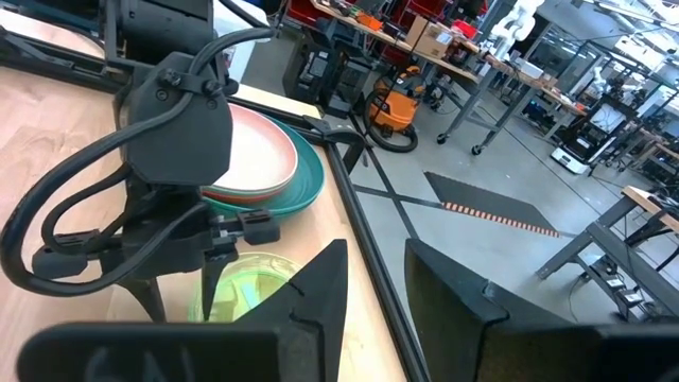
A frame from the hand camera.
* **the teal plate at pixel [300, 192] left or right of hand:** left
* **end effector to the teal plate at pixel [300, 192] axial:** 37.6 centimetres
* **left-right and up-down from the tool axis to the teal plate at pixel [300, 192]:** left 7.0 centimetres, down 12.0 centimetres
